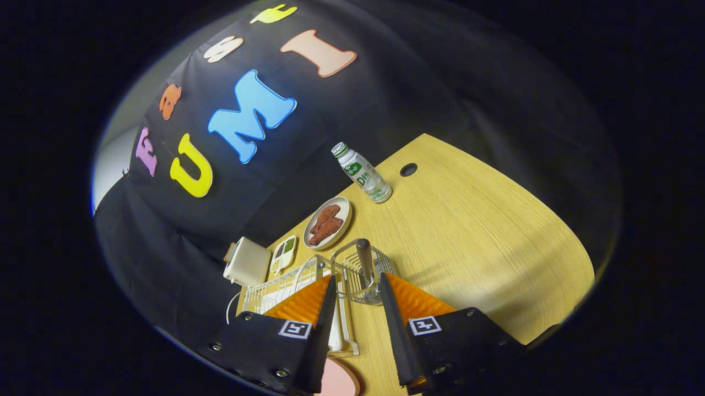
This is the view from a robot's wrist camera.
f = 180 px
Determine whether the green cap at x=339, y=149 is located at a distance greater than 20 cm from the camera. yes
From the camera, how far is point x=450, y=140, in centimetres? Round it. 61 cm or so.
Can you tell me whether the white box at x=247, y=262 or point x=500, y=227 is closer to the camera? That's point x=500, y=227.
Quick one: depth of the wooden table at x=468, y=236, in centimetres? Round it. 23 cm from the camera.
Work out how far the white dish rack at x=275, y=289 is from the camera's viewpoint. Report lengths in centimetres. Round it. 49 cm or so.
